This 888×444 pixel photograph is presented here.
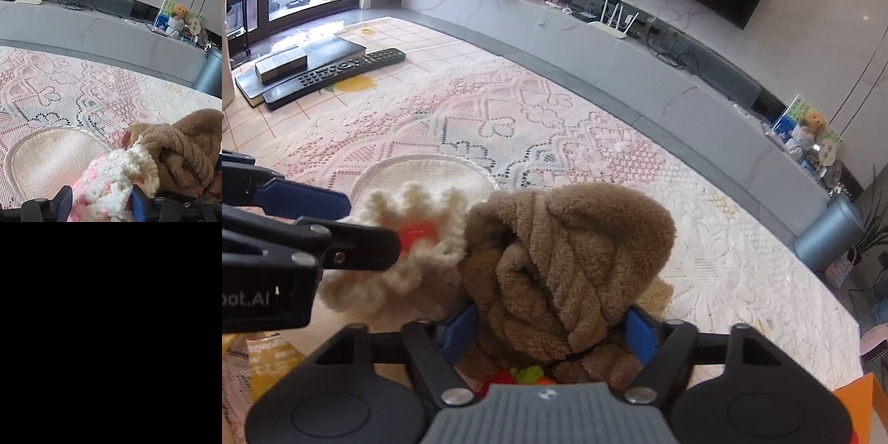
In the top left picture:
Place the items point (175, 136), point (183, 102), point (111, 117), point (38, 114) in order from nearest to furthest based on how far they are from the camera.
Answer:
1. point (175, 136)
2. point (38, 114)
3. point (111, 117)
4. point (183, 102)

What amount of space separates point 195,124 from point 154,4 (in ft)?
5.72

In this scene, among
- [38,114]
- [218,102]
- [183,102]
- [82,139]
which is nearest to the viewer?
[82,139]

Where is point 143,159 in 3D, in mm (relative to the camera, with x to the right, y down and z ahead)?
(23, 34, 154)

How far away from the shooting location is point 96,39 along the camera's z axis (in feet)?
5.11

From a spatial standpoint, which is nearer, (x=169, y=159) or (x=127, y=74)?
(x=169, y=159)

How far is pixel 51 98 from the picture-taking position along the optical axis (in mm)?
333

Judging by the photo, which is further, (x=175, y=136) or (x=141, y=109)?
(x=141, y=109)

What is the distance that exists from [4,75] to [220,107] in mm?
515

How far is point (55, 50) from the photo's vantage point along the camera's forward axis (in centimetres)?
152.4

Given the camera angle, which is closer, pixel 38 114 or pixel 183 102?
pixel 38 114

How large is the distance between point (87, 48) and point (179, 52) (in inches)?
28.19

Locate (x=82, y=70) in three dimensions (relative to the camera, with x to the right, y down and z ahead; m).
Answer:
(-0.058, -0.085, 0.445)

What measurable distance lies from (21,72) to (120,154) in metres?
0.29

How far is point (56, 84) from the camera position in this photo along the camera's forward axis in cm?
36.5

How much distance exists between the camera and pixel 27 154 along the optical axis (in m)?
0.23

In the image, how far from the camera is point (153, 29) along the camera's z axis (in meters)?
1.64

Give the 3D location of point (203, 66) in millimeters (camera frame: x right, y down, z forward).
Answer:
(754, -379, 1653)

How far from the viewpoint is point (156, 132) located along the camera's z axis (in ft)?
0.64

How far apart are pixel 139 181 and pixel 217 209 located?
72 millimetres

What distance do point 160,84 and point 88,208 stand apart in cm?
41.9

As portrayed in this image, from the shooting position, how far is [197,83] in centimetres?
171.4

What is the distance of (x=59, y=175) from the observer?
214 millimetres
